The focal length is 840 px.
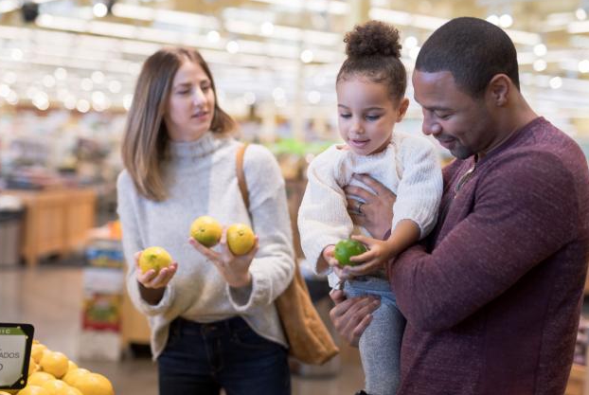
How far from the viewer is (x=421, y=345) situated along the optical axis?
5.45 ft

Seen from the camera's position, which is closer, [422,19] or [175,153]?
[175,153]

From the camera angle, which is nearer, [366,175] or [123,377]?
[366,175]

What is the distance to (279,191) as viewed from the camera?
8.68ft

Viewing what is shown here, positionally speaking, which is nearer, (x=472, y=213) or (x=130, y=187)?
(x=472, y=213)

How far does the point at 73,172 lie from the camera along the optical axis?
1613cm

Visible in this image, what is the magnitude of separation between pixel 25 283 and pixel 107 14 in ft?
11.7

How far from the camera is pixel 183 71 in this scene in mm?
2584

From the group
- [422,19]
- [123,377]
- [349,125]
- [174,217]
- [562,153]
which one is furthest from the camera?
[422,19]

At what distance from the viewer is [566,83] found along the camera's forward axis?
82.5 feet

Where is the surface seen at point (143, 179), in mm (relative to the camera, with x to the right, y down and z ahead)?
(-462, -55, 2566)

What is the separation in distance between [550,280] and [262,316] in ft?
3.82

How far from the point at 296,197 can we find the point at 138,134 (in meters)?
5.15

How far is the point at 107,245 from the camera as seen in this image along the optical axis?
280 inches

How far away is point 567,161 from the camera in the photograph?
59.2 inches

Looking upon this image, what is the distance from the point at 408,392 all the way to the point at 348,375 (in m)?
5.10

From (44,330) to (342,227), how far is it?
6.60 metres

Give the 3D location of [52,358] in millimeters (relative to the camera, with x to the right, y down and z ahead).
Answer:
(-654, 435, 2269)

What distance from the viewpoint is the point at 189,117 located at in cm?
258

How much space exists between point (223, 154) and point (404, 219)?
1040mm

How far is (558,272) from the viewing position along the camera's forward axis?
60.6 inches

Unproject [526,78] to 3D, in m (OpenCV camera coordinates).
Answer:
(6.21, -3.20, 22.60)

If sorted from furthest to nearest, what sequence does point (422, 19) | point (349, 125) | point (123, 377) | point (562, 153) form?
point (422, 19) > point (123, 377) > point (349, 125) > point (562, 153)
